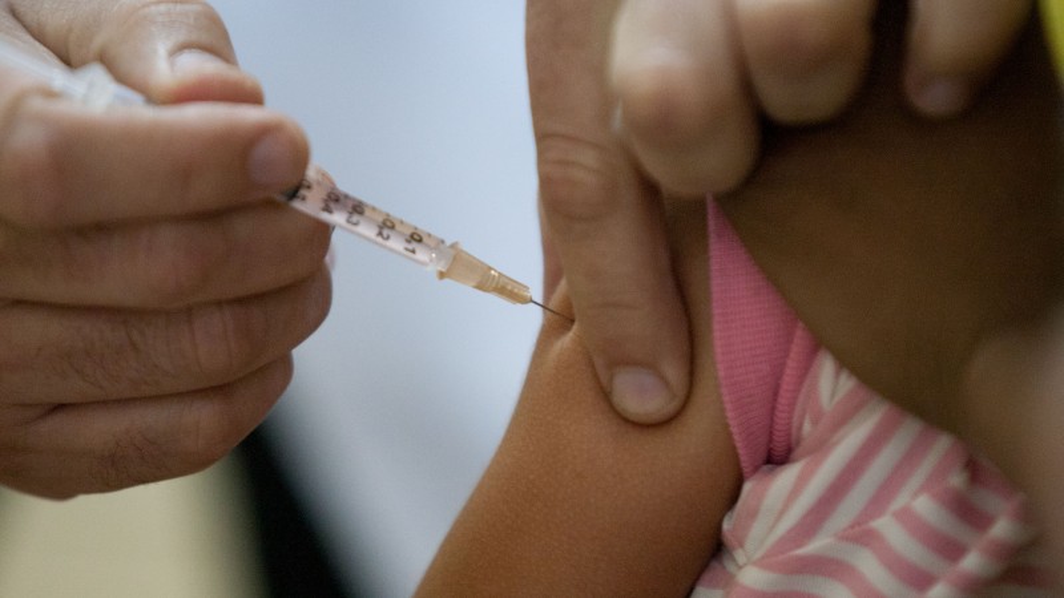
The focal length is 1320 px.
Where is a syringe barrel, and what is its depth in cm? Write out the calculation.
Location: (366, 221)
Edges: (299, 186), (448, 262)
Size in pixels = √((448 - 299)² + (262 - 186)²) = 167 px
Real size ≈ 2.9 cm
Distance = focal length · real size / size in pixels = 1320 · 2.9 / 167 = 22.9 cm
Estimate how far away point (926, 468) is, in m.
0.191
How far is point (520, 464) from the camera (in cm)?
22.0
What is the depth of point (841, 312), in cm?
19.2
